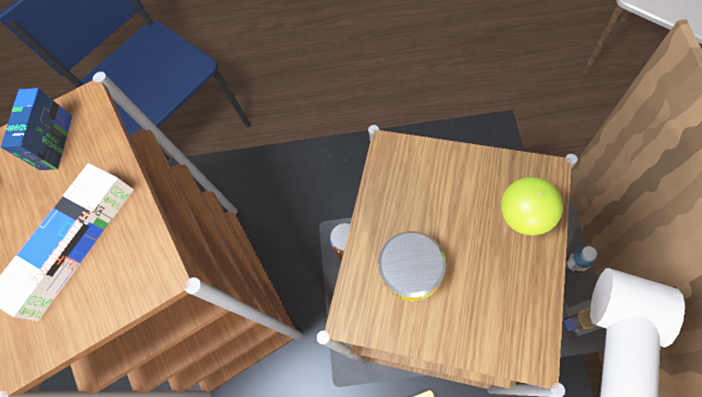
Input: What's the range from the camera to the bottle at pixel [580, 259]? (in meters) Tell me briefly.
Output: Depth: 1.038m.
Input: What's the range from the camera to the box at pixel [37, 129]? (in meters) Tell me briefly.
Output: Depth: 0.636m.
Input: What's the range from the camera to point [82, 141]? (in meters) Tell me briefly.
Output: Depth: 0.686m.
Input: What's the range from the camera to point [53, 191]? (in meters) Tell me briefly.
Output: Depth: 0.660m.
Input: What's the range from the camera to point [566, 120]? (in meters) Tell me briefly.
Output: Depth: 2.115m.
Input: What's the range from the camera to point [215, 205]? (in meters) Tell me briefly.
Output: Depth: 1.107m.
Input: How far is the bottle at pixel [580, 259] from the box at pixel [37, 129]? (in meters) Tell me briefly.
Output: It's about 1.026m.
